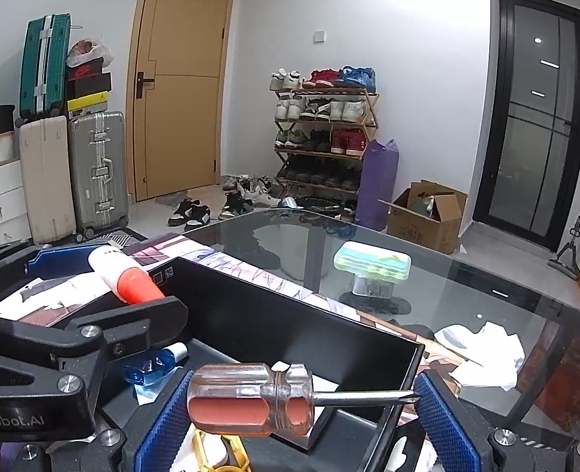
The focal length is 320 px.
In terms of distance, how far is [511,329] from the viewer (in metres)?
0.28

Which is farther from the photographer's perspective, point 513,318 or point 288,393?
point 513,318

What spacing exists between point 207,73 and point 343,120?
1461mm

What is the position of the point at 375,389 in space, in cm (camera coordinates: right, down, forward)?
(4.8, 8.6, 15.9)

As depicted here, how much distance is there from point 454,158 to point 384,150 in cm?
44.5

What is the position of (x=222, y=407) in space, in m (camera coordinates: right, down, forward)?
(-0.023, 0.054, 0.089)

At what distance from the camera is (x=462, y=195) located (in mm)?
1612

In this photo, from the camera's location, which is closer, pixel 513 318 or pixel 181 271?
pixel 181 271

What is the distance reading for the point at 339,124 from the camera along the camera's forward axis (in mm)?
1849

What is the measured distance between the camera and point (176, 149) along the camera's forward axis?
2495 mm

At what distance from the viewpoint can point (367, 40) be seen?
1800 mm

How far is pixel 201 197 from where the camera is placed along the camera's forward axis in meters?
2.41

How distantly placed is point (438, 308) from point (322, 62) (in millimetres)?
2223

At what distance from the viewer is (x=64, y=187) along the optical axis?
1440 millimetres

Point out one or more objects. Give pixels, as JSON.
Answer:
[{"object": "clear orange handle", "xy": [252, 399]}]

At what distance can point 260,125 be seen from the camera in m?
2.59

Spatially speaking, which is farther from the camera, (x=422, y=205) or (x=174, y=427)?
(x=422, y=205)

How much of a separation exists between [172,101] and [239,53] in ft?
2.52
